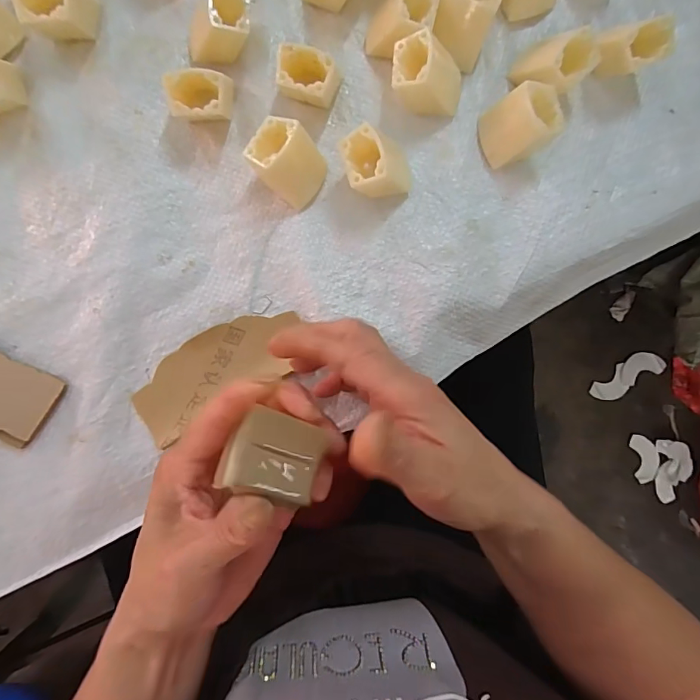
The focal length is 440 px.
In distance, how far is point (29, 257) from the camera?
0.280m

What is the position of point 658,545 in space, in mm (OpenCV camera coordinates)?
(700, 444, 997)

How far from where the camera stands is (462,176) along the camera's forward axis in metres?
0.293

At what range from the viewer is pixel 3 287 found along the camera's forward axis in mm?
277

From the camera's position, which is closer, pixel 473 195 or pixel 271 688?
pixel 271 688

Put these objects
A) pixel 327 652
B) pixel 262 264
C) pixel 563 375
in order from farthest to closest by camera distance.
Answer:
pixel 563 375 > pixel 262 264 > pixel 327 652

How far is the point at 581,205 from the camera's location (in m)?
0.296

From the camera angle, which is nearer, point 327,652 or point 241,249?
point 327,652

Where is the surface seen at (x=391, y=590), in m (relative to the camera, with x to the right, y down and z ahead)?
(0.028, 0.160, 0.292)

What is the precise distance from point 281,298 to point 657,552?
113.7 cm

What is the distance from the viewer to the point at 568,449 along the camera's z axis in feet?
3.266

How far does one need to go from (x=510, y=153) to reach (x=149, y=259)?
0.243 meters

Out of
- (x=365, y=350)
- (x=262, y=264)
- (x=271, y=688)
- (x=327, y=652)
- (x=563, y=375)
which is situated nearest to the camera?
(x=365, y=350)

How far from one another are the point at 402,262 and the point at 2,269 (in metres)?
0.256

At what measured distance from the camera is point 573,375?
1011 mm

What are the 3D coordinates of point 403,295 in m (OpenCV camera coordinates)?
(0.035, -0.036, 0.288)

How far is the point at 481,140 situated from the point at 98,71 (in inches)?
10.22

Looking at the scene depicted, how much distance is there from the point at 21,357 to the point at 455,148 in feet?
1.022

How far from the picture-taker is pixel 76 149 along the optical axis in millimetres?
283

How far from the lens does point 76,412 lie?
0.270 meters

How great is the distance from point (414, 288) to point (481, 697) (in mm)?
221

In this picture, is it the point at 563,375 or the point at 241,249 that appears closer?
the point at 241,249

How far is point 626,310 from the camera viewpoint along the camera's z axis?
1.020 metres
